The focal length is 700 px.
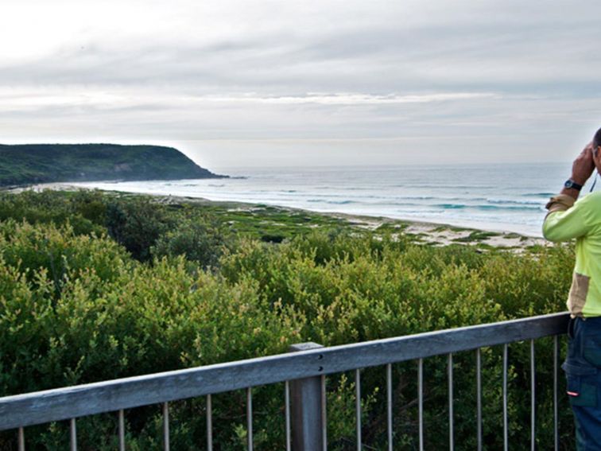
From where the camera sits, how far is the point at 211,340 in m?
4.08

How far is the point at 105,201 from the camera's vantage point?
19812mm

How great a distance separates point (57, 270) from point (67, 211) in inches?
438

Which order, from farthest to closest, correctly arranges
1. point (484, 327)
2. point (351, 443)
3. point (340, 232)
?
point (340, 232) → point (351, 443) → point (484, 327)

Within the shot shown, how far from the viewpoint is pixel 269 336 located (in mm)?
4246

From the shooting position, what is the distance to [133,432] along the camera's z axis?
4012mm

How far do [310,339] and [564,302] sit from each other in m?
2.35

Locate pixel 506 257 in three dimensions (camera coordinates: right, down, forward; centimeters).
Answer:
(224, 35, 760)

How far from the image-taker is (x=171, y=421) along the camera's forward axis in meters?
3.88

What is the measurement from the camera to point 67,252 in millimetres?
7109

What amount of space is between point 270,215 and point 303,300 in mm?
33985

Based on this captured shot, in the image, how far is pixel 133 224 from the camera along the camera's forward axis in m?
18.1

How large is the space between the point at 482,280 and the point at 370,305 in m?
1.26

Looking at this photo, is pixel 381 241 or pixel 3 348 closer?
pixel 3 348

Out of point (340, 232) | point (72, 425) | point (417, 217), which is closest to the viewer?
point (72, 425)

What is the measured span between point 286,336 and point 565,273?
311cm

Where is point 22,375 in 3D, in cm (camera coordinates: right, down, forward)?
(-161, 87, 404)

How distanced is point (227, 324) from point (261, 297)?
1762 millimetres

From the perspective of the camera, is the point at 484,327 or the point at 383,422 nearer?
the point at 484,327

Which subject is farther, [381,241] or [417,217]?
[417,217]

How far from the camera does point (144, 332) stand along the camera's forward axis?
4.33m

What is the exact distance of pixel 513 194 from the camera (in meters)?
73.9

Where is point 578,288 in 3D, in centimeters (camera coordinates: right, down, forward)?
(148, 33, 370)
